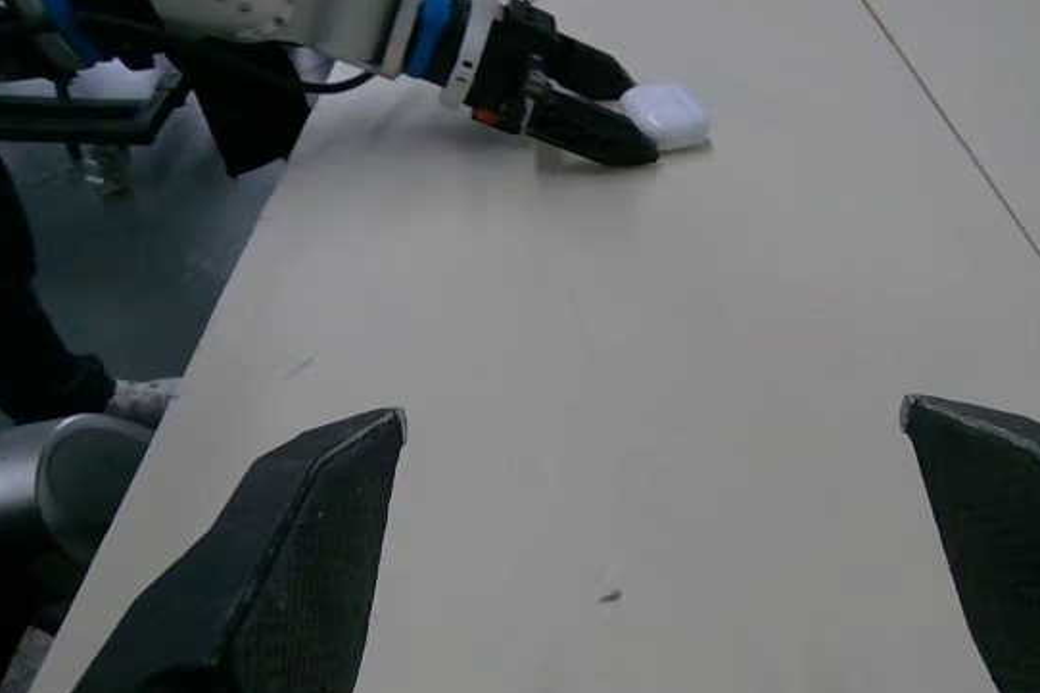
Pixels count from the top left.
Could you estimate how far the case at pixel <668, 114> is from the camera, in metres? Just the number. 0.433
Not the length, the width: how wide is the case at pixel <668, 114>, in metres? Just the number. 0.051
